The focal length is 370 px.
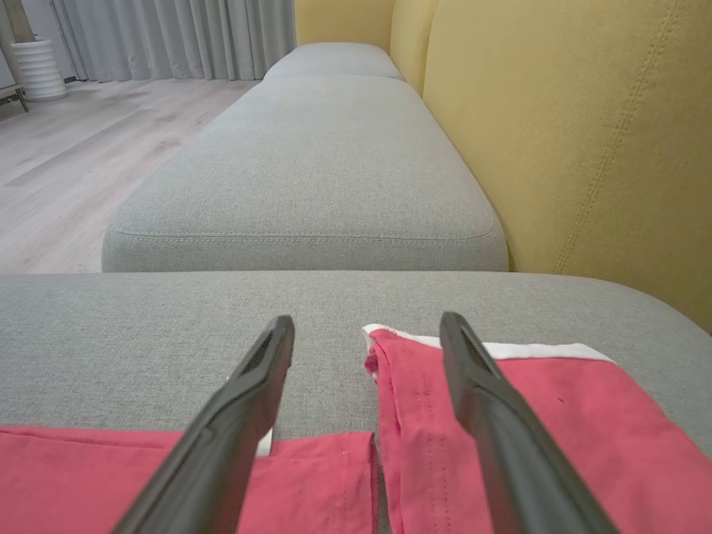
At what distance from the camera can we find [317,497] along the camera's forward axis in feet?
0.519

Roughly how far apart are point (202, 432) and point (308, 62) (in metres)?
1.724

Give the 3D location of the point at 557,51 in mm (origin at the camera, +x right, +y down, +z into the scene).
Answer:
(242, -259, 447)

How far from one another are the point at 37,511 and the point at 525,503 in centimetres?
20.8

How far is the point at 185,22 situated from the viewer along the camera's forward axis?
118.22 inches

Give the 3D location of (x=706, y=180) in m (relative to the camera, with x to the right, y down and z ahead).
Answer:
(0.353, -0.088, 0.357)

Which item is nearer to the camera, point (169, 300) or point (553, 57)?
point (169, 300)

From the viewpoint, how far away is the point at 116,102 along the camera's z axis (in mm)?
2521

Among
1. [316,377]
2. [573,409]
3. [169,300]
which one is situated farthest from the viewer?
[169,300]

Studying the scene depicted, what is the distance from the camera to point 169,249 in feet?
1.494

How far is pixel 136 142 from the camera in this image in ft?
5.951

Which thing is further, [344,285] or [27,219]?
[27,219]

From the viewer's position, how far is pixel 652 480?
0.149 m

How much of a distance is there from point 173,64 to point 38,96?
3.384 feet

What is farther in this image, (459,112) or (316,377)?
(459,112)

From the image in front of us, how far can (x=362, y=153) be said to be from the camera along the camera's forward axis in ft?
1.987

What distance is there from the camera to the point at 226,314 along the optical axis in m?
0.276

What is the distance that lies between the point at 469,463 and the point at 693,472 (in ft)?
0.357

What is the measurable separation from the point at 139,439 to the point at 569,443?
8.36 inches

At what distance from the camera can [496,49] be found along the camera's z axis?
2.120 feet

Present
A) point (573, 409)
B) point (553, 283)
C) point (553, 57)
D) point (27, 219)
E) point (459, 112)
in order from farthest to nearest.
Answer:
point (27, 219), point (459, 112), point (553, 57), point (553, 283), point (573, 409)

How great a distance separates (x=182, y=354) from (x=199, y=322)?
33 mm

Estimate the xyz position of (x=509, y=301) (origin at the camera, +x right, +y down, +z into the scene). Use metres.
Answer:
(0.132, 0.030, 0.310)
